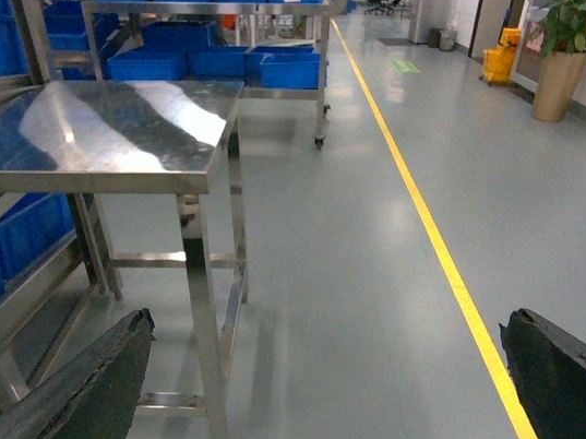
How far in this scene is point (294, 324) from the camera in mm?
1519

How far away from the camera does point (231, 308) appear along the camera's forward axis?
4.211ft

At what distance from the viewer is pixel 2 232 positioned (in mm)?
1193

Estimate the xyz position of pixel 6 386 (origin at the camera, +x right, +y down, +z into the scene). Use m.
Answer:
(-0.644, 0.374, 0.961)

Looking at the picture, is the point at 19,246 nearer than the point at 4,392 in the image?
No

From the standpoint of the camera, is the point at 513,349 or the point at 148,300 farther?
the point at 148,300

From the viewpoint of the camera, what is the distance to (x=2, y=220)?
1210 mm

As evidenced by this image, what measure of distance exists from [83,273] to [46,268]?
1.372ft

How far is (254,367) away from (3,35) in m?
1.163

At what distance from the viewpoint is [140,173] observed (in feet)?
2.257

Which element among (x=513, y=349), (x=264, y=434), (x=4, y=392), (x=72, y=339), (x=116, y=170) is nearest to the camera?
(x=513, y=349)

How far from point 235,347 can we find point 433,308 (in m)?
0.737

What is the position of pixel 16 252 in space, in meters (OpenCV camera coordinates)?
(-0.812, 0.098, 1.264)

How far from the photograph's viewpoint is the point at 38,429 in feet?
0.205

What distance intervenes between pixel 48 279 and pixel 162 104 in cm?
69.8

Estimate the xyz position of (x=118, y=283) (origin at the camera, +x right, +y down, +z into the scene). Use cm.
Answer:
(-63.6, 23.3, 157.6)

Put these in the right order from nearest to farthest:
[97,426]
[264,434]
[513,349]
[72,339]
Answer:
[97,426] < [513,349] < [264,434] < [72,339]

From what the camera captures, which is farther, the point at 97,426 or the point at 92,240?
the point at 92,240

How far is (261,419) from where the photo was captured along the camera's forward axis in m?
1.196

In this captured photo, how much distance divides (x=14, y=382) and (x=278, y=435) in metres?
0.655

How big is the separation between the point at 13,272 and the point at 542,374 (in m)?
1.454

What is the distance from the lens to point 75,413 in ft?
0.224

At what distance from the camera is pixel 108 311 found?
5.081 feet
